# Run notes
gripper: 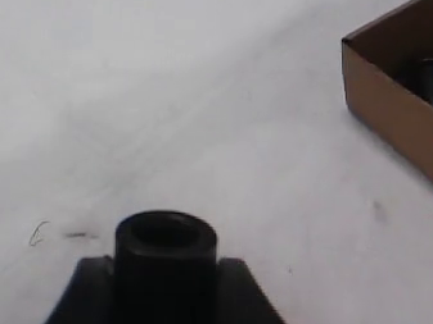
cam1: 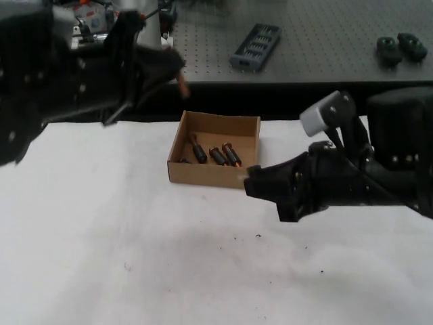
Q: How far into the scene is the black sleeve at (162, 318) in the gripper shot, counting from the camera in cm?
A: approx. 10.3 centimeters
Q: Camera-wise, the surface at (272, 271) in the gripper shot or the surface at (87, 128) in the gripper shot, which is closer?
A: the surface at (272, 271) in the gripper shot
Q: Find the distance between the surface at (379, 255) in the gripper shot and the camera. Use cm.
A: approx. 29.7 centimeters
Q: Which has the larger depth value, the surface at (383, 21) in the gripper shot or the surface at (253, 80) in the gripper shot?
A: the surface at (253, 80) in the gripper shot
